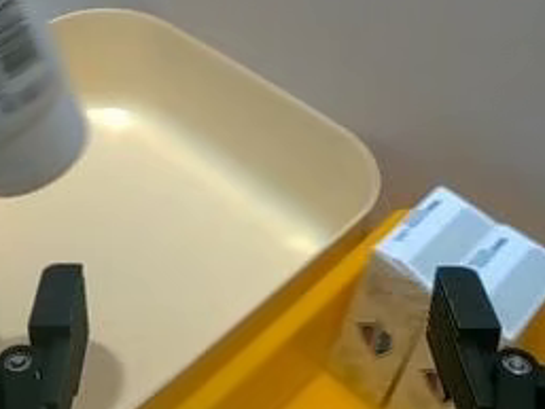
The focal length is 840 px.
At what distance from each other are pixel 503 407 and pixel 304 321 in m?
0.24

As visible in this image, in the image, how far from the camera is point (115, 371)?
443 millimetres

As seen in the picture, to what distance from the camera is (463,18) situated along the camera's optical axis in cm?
39.9

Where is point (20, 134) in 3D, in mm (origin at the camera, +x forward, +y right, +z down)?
(268, -83, -23)

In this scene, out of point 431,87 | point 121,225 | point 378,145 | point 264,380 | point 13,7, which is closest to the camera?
point 13,7

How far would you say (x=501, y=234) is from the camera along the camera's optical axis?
0.40 m

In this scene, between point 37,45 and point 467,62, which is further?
point 467,62

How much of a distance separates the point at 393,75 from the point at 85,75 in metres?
0.23

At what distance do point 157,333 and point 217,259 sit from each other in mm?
64

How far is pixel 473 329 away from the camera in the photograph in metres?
0.16

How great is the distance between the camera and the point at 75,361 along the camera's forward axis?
15.7cm

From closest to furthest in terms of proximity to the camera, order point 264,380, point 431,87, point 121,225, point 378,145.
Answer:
point 264,380
point 431,87
point 378,145
point 121,225

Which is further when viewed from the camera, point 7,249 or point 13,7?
point 7,249

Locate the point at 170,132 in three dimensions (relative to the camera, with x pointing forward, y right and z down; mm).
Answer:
(569, -70, -50)

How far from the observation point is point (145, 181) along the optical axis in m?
0.54

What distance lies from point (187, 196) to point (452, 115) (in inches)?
7.35

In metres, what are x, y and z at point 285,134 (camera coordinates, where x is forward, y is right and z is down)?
(0.508, 0.007, -0.043)

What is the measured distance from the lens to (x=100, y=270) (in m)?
0.49

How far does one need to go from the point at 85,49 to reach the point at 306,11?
0.17 metres

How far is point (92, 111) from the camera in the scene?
22.80 inches

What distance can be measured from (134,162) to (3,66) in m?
0.31

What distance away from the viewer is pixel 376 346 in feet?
1.36
